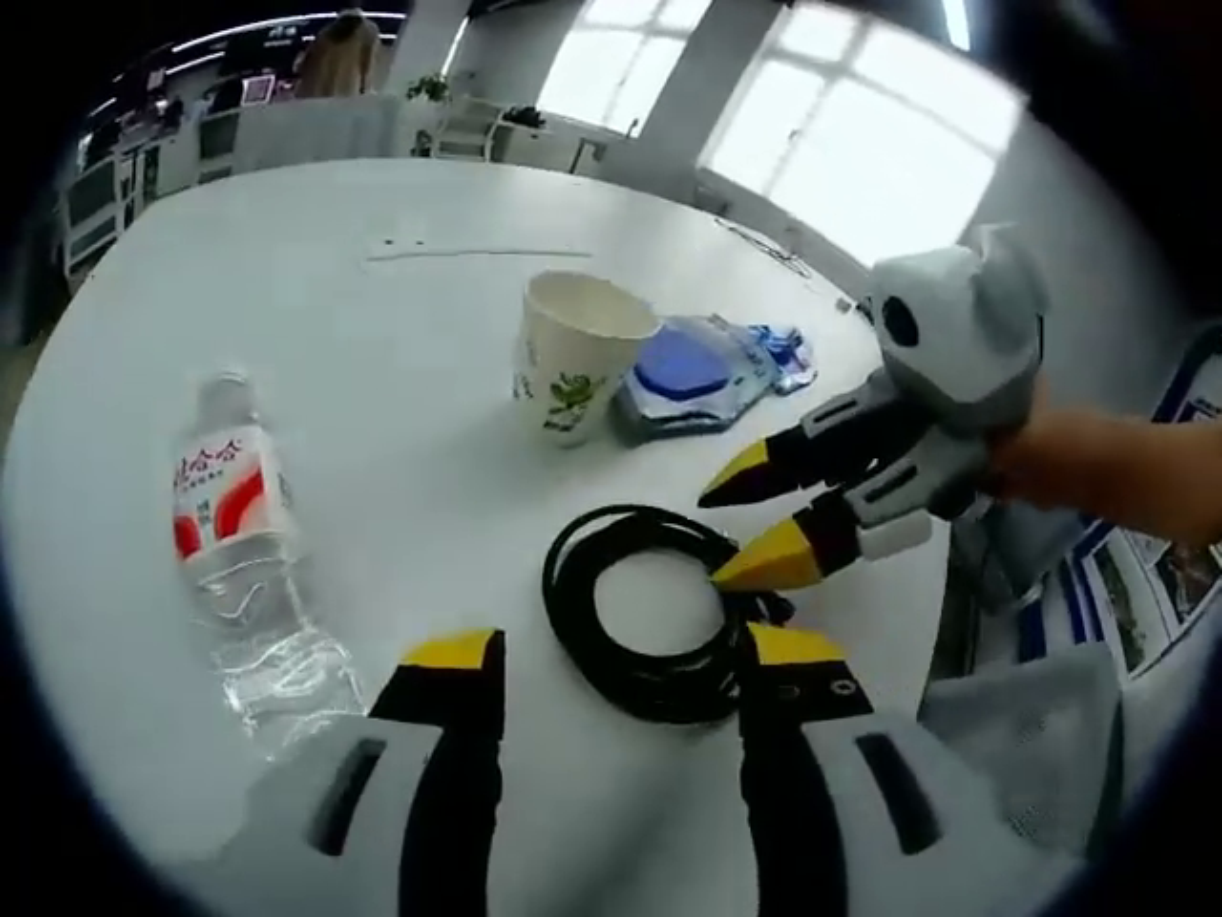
[request] Tell me the distance from the camera to the white paper cup at (583, 333). Give it in centimetres.
[reply] 17 cm.
[request] 2 cm wide hole, the white paper cup at (583, 333) pass or not
True or false?
[reply] False.
